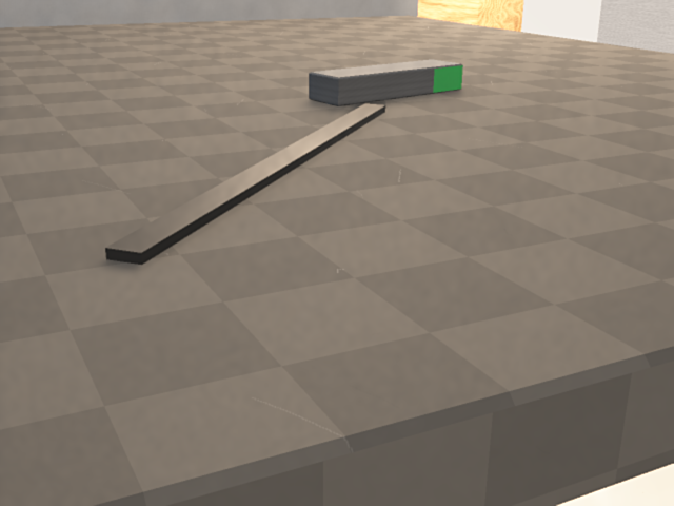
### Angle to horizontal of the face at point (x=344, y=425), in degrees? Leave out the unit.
0

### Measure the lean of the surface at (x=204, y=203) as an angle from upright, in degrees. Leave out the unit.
90

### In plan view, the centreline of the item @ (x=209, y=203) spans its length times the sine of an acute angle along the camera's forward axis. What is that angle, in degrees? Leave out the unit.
71

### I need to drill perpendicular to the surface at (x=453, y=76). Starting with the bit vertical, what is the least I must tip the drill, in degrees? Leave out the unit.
90

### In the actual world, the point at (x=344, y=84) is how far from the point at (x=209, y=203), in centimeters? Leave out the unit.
18

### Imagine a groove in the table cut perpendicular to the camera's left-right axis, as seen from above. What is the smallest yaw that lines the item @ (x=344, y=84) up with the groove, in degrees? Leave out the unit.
51

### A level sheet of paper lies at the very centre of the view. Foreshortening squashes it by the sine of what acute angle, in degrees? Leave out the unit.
20

